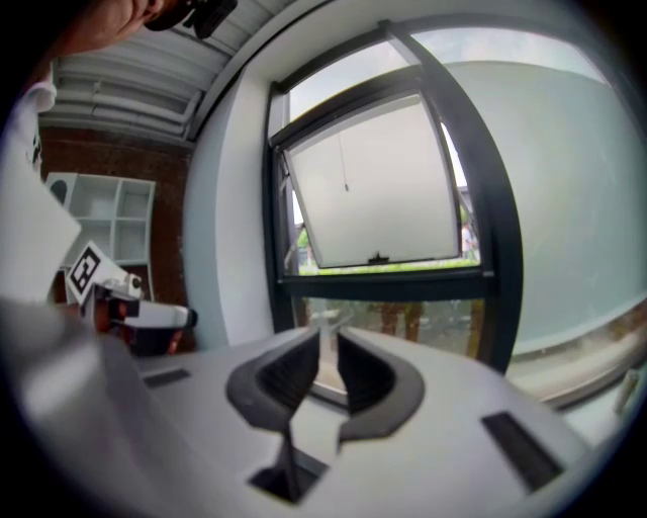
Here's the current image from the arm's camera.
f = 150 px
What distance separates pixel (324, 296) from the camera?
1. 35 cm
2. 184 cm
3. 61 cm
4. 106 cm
3. 61 cm
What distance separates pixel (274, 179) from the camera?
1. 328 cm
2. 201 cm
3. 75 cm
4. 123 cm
3. 75 cm
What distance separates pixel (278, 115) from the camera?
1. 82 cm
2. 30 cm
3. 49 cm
1. 82 cm
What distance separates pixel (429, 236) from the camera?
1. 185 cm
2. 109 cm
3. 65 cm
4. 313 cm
3. 65 cm
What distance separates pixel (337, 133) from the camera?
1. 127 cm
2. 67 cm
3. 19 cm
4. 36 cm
2. 67 cm
